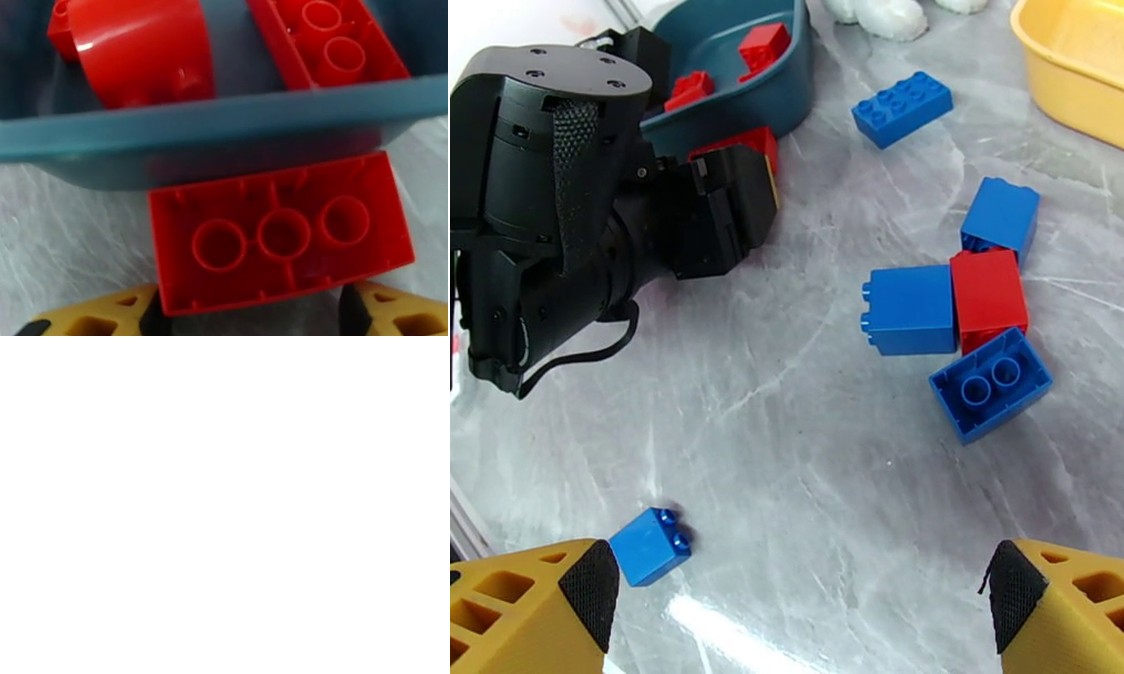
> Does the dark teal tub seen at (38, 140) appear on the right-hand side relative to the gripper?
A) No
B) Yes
A
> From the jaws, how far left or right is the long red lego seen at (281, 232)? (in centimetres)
0.3 cm to the right.
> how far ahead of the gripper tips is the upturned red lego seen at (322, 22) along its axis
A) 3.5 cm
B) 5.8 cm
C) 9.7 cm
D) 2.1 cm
B
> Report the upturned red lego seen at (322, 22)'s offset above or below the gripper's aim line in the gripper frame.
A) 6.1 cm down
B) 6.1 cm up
B
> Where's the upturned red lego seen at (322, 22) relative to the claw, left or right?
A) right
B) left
A
